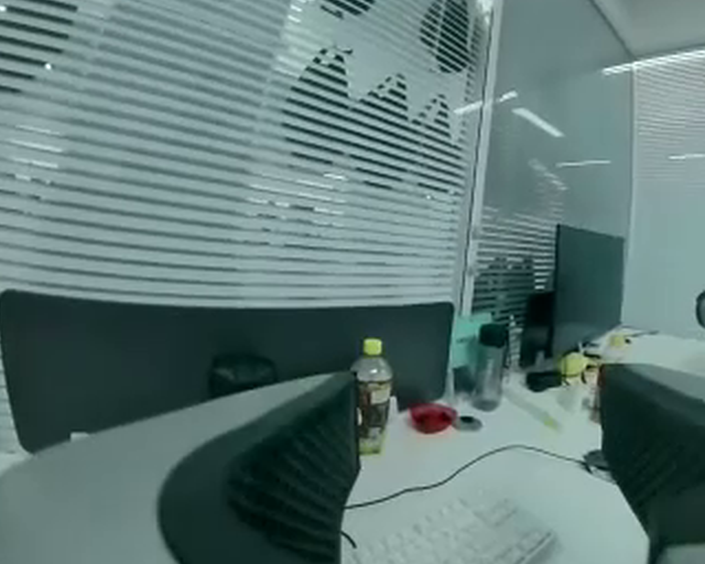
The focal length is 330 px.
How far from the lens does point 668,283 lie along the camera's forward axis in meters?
1.147

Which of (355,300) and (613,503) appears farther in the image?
(355,300)

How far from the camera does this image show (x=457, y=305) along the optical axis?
2.601 feet

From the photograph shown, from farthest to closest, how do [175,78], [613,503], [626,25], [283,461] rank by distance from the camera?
[626,25] → [175,78] → [613,503] → [283,461]

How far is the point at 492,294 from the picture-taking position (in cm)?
87.7

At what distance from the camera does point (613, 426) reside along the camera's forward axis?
0.070 m

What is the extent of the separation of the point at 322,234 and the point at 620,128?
1.554 meters

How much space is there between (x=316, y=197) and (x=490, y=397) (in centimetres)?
57.9

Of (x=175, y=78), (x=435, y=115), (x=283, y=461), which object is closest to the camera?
(x=283, y=461)

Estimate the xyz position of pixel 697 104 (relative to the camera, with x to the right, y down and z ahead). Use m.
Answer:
(1.659, -0.844, 0.892)

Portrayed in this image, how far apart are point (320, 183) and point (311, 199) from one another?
0.115 ft

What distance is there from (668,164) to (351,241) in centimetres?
167.2

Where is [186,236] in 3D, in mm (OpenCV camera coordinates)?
(-267, -63, 544)

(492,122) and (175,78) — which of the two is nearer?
(175,78)

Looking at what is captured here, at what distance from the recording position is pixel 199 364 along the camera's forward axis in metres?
0.518

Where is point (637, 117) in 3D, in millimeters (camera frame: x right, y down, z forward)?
(1498, -865, 1193)

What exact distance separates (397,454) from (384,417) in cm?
8.0

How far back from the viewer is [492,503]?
41.0cm

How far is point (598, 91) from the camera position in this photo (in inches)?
39.44

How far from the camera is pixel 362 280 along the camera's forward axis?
700mm

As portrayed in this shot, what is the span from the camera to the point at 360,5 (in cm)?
58.3

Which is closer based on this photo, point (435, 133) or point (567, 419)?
point (567, 419)

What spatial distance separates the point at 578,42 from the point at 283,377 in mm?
1505
